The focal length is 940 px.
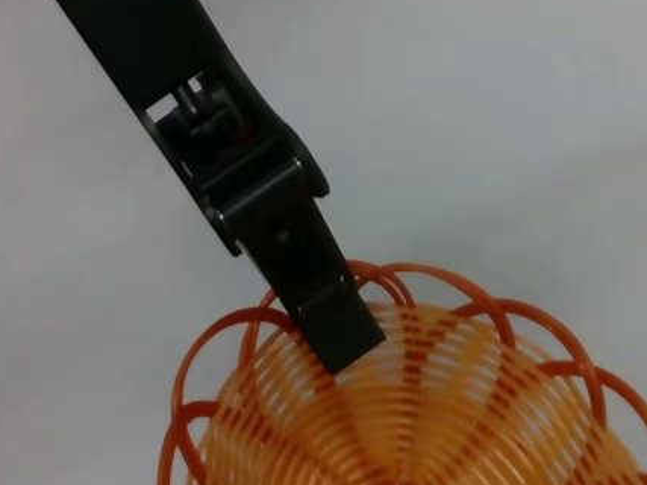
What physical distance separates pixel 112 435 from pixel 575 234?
0.22 metres

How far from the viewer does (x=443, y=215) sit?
0.44 m

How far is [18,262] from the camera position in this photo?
0.43 meters

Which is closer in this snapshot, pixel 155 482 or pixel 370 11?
pixel 155 482

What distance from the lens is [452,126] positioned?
477 mm

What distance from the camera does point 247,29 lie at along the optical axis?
1.727 ft

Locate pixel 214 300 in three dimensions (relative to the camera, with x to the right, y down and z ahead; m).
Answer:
(-0.049, 0.027, 0.424)

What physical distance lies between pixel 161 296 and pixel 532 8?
25.9 cm

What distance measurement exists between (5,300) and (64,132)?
0.328ft

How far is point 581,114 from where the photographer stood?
47.8 centimetres

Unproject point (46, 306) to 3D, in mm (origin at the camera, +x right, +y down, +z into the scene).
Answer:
(-126, 30, 421)

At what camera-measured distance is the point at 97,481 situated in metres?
0.39

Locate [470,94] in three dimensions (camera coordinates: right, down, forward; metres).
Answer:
(0.074, -0.075, 0.488)

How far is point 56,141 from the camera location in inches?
18.58

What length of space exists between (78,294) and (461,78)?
0.737 feet

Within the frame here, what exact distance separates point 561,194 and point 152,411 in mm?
213

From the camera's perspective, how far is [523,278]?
423 millimetres

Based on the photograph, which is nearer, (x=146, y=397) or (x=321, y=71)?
(x=146, y=397)

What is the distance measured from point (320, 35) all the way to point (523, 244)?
169mm

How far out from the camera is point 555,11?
1.708 feet
